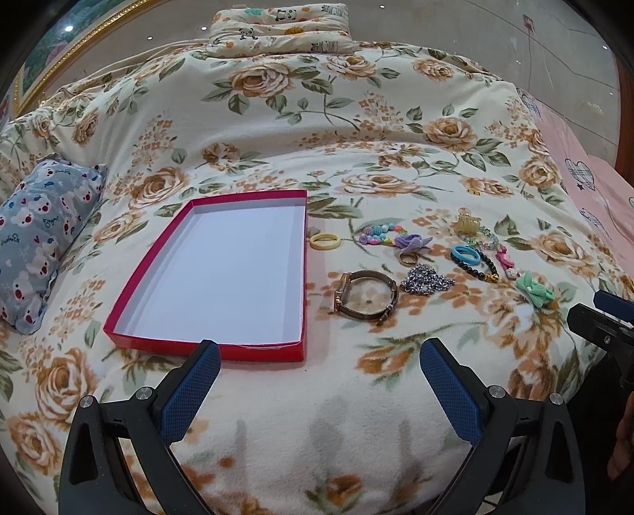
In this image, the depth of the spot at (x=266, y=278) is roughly 27 centimetres.
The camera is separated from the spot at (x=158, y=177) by 51 centimetres.
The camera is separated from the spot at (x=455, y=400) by 7 centimetres.
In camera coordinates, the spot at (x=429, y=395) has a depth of 14 centimetres.
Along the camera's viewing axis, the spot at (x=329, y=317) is 22 centimetres out.
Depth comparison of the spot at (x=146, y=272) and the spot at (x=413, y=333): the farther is the spot at (x=146, y=272).
